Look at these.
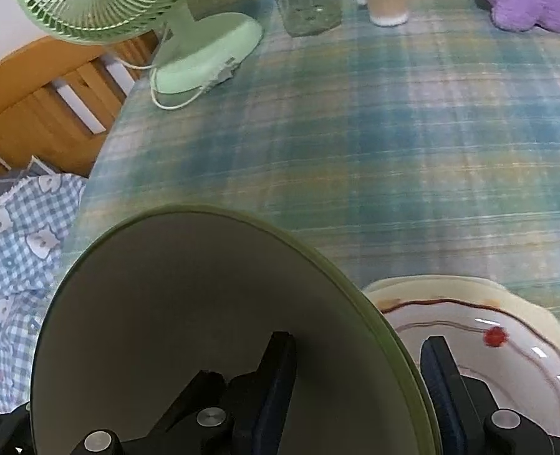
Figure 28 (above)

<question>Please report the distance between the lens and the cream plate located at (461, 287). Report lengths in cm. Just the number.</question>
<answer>20.3</answer>
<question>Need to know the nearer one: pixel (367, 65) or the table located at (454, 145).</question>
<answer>table located at (454, 145)</answer>
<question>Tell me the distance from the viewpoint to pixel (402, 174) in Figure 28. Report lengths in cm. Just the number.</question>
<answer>30.4</answer>
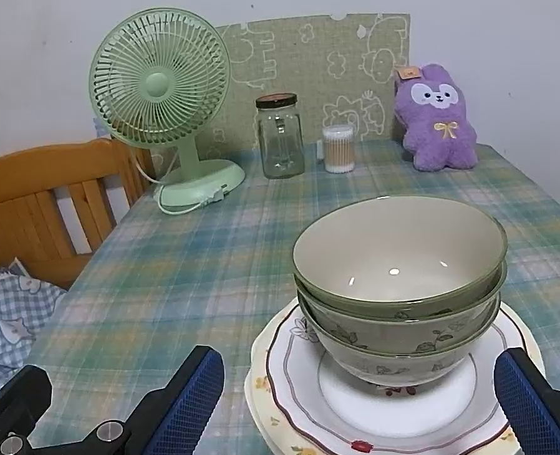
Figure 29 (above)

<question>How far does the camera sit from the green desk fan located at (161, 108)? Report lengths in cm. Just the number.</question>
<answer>51.8</answer>
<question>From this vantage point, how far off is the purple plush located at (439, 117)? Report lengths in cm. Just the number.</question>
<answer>60.1</answer>
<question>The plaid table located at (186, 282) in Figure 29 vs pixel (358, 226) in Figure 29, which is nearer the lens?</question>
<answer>pixel (358, 226) in Figure 29</answer>
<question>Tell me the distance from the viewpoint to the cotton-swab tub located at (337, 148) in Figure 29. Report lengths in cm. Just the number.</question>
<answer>63.7</answer>
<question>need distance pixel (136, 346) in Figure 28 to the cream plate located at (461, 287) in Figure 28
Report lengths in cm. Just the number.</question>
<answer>17.4</answer>
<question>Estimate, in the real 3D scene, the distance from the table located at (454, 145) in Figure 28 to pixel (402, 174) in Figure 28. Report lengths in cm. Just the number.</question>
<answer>5.6</answer>
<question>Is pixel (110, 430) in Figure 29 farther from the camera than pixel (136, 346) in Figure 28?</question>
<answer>Nope.</answer>
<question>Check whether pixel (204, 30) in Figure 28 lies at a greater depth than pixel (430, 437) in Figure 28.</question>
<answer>Yep.</answer>
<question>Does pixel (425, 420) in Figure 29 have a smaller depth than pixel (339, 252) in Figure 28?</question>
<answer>Yep.</answer>
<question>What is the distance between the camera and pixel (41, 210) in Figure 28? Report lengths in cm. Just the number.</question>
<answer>80.0</answer>
